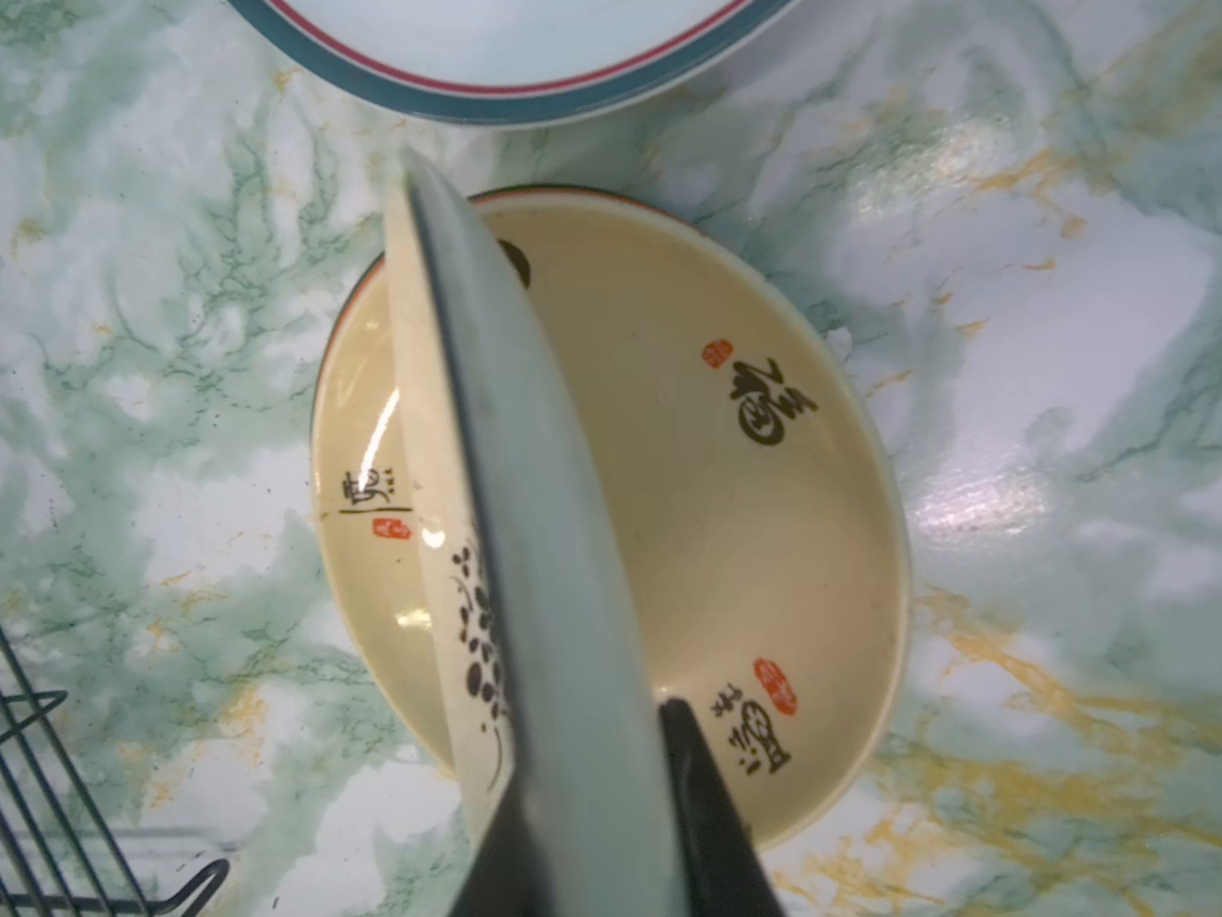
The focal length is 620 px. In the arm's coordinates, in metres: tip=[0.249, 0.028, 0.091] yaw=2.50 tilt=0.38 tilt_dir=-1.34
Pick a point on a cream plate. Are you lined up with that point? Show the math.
Cream plate: at (733, 442)
Going straight down, the gripper lands at: (687, 509)
Offset right in the picture: about 0.014 m
Offset up in the picture: about 0.028 m
Picture right, in the arm's axes = (cos(yaw), sin(yaw)) = (cos(2.50), sin(2.50)) = (-0.801, 0.598)
Picture up, in the arm's axes = (-sin(yaw), cos(yaw)) = (-0.598, -0.801)
Move = offset right * picture right + offset up * picture up = 0.014 * (-0.801, 0.598) + 0.028 * (-0.598, -0.801) = (-0.028, -0.014) m
New position = tip + move = (0.249, 0.028) + (-0.028, -0.014) = (0.221, 0.014) m
Length of the move = sqrt((-0.028)^2 + (-0.014)^2) = 0.031 m
Lined up (within 0.02 m)? 0.031 >= 0.02, so no
